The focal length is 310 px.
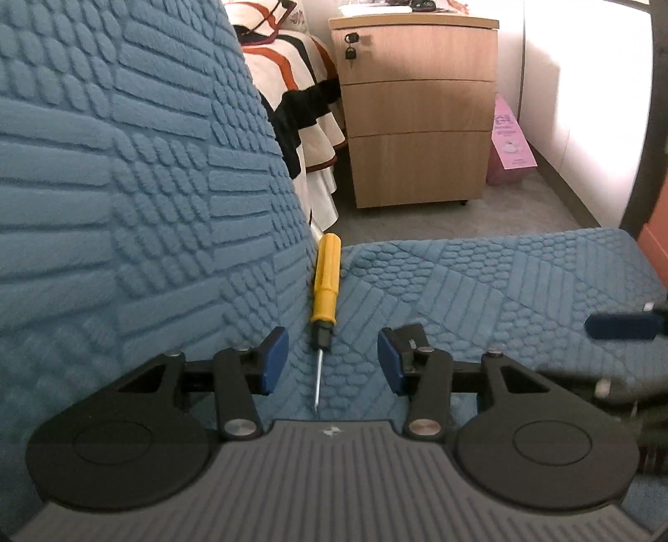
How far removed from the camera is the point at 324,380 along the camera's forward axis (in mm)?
216

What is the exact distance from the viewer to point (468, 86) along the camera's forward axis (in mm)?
648

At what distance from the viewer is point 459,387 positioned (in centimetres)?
9.3

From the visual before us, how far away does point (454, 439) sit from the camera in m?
0.055

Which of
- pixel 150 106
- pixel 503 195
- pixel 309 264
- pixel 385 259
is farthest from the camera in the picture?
pixel 503 195

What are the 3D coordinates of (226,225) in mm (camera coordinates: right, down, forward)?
(-54, -18, 150)

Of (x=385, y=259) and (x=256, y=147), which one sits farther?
(x=385, y=259)

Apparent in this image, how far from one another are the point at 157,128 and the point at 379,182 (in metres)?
0.824

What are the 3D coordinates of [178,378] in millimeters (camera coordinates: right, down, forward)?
(-44, 33, 77)

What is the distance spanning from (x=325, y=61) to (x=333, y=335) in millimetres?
794

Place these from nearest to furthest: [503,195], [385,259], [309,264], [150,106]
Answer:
[150,106] < [309,264] < [385,259] < [503,195]

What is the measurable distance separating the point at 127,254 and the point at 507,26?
4.485ft

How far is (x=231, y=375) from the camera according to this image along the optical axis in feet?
0.268

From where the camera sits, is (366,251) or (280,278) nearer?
(280,278)

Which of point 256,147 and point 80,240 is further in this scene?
point 256,147

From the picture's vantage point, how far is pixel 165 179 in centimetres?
10.9

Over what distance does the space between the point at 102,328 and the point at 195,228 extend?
0.209 ft

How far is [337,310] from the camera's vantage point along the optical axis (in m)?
0.259

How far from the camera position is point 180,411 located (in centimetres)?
6.0

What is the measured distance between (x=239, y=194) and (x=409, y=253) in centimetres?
17.7

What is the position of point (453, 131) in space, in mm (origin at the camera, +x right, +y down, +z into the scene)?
(323, -354, 750)

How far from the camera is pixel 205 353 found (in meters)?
0.124

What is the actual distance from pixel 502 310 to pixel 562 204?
3.236 feet
